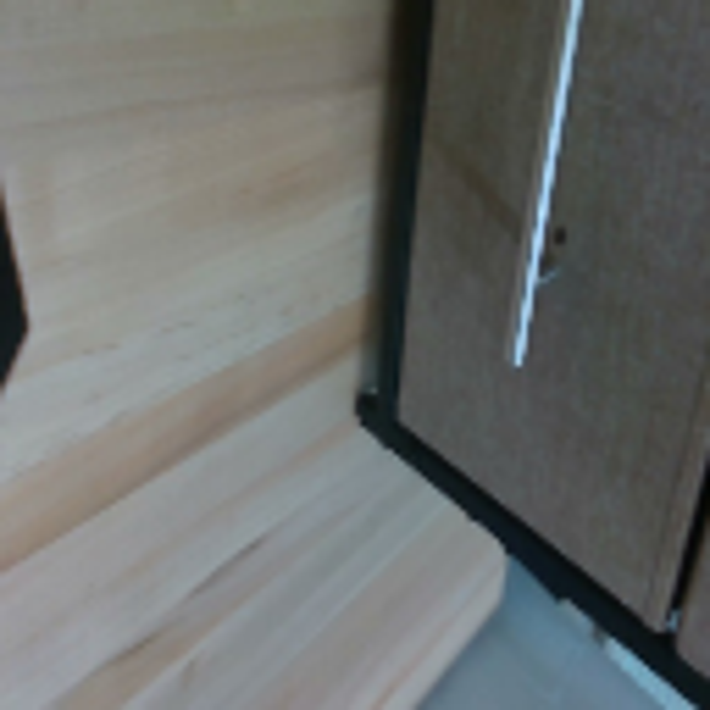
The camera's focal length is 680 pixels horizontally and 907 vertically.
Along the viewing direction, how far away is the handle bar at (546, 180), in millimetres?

Depth: 348mm.

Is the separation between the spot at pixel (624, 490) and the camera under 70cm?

Yes.

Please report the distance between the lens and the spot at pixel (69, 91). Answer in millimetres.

Roughly 306mm from the viewpoint.

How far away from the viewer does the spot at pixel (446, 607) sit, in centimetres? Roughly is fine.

It's 76cm away.

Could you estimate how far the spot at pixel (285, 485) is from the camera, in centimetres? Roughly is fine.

Maybe 49cm.

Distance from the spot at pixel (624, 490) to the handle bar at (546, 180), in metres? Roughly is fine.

That's roughly 0.14m.

